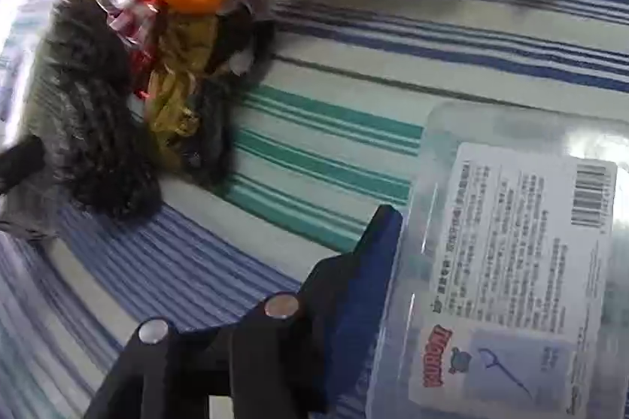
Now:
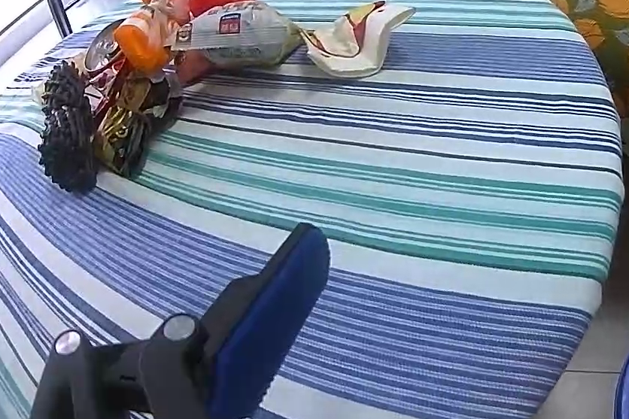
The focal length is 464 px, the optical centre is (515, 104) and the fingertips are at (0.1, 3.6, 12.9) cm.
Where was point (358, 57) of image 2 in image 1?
out of view
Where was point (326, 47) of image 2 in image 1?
out of view
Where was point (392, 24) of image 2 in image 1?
out of view
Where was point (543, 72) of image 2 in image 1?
out of view
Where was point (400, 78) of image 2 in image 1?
out of view
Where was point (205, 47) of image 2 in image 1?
out of view
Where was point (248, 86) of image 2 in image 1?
out of view
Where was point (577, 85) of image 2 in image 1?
out of view
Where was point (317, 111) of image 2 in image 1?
[543, 51]
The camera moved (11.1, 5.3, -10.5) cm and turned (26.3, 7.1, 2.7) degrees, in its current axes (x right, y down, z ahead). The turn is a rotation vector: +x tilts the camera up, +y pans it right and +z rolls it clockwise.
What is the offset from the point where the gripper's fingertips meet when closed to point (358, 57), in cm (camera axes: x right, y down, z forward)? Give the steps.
Match in image 1: out of view, so can't triangulate
Depth ≈ 30.0 cm
Right of the camera ≈ -10.6 cm
Down from the camera ≈ -3.2 cm
Offset = (right, down, depth) - fingertips = (-10.6, -3.2, 30.0) - (0.1, 3.6, 12.9) = (-10.7, -6.8, 17.1) cm
Is that point where the fingertips would close? no
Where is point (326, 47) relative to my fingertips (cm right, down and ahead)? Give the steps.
Match in image 1: out of view, so can't triangulate
Depth ≈ 29.2 cm
Right of the camera ≈ -12.7 cm
Down from the camera ≈ -3.9 cm
Offset = (right, down, depth) - fingertips = (-12.7, -3.9, 29.2) - (0.1, 3.6, 12.9) = (-12.8, -7.5, 16.3) cm
Is that point where the fingertips would close? no
